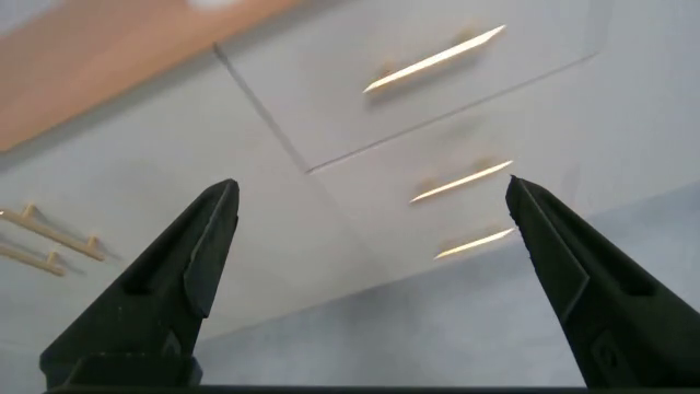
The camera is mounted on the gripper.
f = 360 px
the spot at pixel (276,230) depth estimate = 66.6 centimetres
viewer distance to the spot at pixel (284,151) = 52.4 centimetres
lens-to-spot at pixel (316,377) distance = 89.8 centimetres
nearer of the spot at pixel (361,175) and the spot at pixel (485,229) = the spot at pixel (361,175)
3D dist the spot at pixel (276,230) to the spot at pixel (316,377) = 46.0 centimetres
